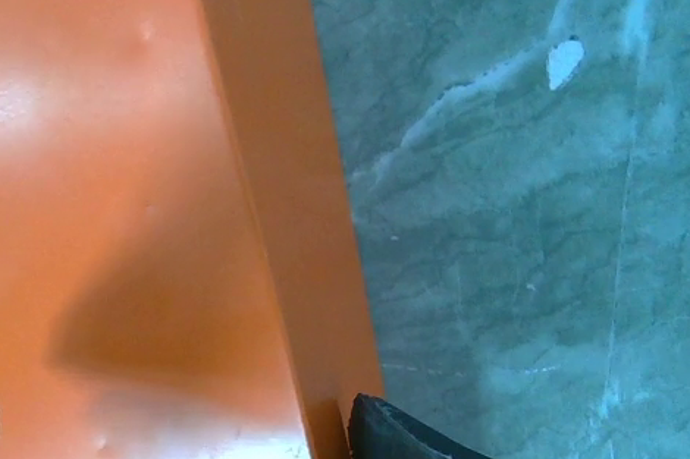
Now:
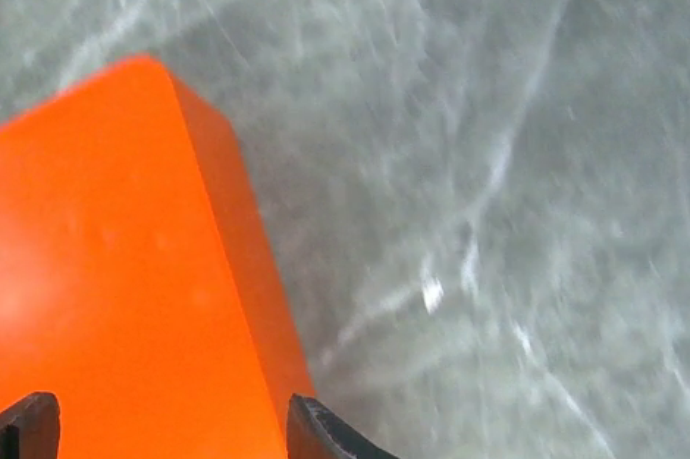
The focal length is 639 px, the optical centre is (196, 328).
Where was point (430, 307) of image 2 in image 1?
[557, 80]
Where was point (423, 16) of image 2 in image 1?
out of view
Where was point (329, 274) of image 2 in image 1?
[398, 33]
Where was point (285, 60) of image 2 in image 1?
out of view
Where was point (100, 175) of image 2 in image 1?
out of view
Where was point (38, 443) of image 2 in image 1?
on the gripper
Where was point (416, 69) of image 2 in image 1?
out of view
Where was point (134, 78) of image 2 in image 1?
out of view
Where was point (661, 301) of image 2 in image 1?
out of view
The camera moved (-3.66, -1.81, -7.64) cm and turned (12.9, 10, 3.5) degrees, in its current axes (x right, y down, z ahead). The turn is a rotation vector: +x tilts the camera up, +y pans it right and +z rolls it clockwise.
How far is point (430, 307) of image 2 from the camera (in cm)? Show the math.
Same point in image 1: (557, 80)
Lens distortion: small
With the camera's turn undone = (557, 80) rotated by (-12.9, -10, -3.5) degrees = (396, 231)
Disparity in y = 231 - 307 = -76 px
Pixels from centre = 231 - 328 = -97 px
Depth = (focal length · move down - pixels from centre · move ahead) / disparity = (639 · (-1.81) - (-97) · (-7.64)) / (-76) = (-1156.59 - 741.08) / (-76) = -1897.67 / (-76) = 25.0 cm
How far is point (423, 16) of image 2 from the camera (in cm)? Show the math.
Same point in image 1: out of view, so can't triangulate
Estimated depth ≈ 24.8 cm
